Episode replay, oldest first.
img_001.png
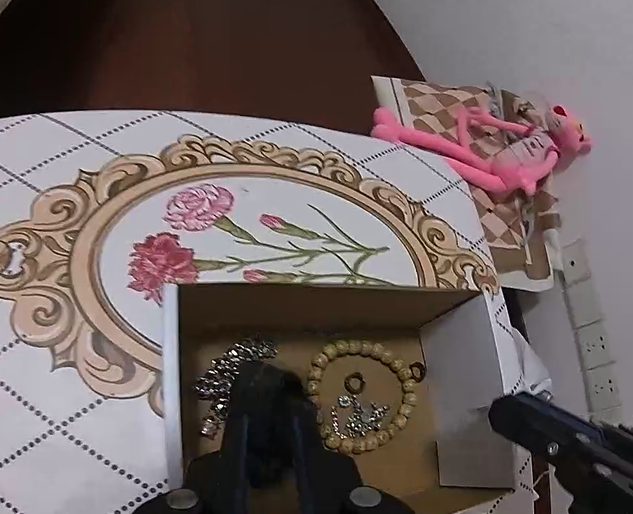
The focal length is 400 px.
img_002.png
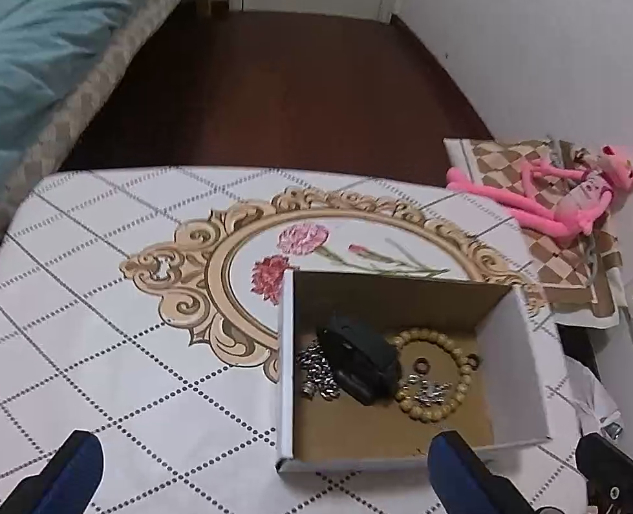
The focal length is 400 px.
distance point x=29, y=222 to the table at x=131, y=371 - 21.4cm
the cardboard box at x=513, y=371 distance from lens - 26.6cm
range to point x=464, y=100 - 144.4cm
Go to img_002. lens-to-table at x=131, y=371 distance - 26.4cm
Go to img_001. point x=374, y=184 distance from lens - 33.0cm
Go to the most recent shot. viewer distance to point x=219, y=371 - 27.7cm
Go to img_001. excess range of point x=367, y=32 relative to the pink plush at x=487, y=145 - 58.0cm
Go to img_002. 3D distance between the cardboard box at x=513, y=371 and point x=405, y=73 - 169.7cm
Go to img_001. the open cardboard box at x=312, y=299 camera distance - 19.7cm
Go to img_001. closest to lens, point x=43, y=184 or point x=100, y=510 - point x=100, y=510
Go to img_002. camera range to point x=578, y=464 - 13.3cm
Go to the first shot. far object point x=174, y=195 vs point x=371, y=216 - point x=371, y=216
